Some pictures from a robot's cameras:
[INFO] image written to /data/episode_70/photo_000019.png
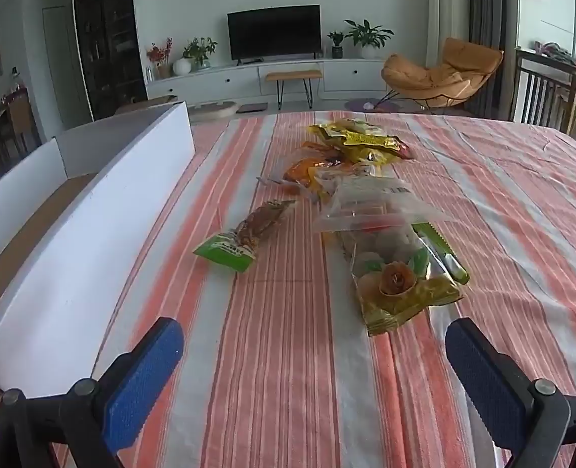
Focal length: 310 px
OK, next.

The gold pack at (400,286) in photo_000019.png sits 0.202 m from the camera.
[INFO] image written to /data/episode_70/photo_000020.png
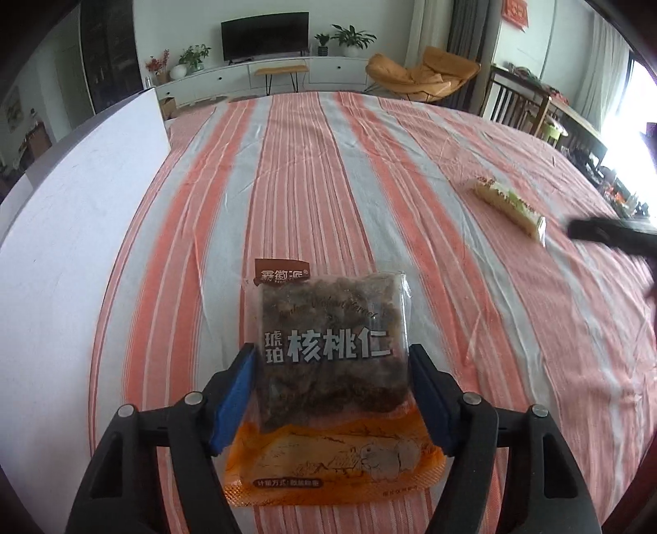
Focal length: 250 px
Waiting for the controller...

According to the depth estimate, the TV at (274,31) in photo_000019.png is 2.434 m from the camera.
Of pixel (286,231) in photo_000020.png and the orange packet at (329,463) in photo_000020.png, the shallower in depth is the orange packet at (329,463) in photo_000020.png.
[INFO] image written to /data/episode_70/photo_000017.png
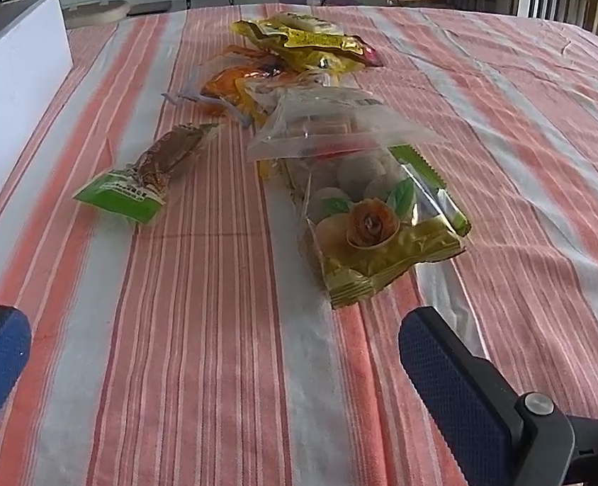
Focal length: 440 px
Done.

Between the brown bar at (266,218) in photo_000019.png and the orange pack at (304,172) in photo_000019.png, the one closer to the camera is the brown bar.
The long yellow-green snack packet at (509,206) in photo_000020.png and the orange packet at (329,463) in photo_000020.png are 0.255 m apart.
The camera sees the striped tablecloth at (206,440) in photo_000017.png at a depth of 0.170 m.
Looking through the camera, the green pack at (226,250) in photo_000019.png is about 0.292 m away.
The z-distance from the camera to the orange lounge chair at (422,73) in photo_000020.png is 1.257 m.
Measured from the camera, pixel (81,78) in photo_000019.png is 2.615 m away.
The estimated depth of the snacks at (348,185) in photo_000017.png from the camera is 0.234 m.
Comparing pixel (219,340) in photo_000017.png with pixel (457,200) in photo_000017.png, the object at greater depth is pixel (457,200) in photo_000017.png.
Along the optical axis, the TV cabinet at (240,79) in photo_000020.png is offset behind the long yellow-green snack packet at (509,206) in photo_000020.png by 1.526 m.
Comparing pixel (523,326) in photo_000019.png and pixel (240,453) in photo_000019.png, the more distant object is pixel (523,326) in photo_000019.png.
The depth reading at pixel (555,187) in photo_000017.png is 0.309 m.
